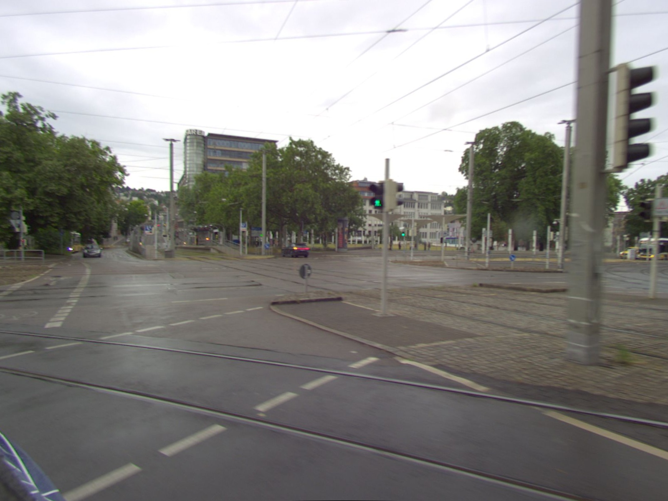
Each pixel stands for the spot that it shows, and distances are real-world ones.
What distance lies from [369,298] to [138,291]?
27.1 ft

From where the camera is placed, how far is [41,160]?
39924 mm

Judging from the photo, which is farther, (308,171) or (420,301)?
(308,171)

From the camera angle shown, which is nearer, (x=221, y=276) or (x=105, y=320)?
(x=105, y=320)

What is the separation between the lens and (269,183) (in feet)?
165

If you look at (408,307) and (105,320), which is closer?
(105,320)

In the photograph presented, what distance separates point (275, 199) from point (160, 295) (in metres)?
39.9

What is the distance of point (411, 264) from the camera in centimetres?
3556

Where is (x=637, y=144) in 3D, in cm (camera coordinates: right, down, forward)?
(321, -109, 430)

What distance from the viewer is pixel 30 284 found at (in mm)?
16483

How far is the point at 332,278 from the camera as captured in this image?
2001 cm

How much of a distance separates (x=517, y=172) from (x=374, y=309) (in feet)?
247

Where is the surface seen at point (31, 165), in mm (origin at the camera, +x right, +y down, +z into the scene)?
(-29435, -8101, 41588)

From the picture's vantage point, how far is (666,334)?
21.4 ft

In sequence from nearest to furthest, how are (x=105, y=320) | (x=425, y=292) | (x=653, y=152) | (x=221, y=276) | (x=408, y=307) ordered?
(x=653, y=152), (x=105, y=320), (x=408, y=307), (x=425, y=292), (x=221, y=276)

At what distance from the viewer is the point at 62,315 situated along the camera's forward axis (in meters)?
9.51

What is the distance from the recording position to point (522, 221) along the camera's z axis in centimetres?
7156

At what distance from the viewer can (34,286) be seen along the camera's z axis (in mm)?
16153

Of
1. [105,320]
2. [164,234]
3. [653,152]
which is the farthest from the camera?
[164,234]

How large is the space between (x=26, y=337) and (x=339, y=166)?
5089cm

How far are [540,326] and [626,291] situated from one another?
9.20m

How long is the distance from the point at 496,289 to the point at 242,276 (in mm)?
12589

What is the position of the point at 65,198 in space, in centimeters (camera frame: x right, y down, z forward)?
(-2605, -486, 4134)
